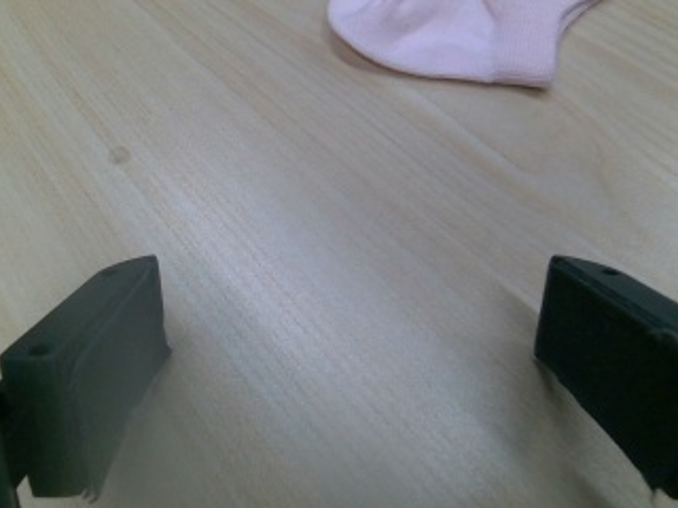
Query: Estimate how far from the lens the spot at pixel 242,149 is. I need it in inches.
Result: 5.0
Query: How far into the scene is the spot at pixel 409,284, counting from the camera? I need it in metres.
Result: 0.110
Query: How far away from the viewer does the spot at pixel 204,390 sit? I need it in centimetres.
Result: 9.6
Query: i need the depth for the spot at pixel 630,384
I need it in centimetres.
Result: 7.0
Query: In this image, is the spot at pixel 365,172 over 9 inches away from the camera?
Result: No
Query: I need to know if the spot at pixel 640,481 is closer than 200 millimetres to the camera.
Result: Yes
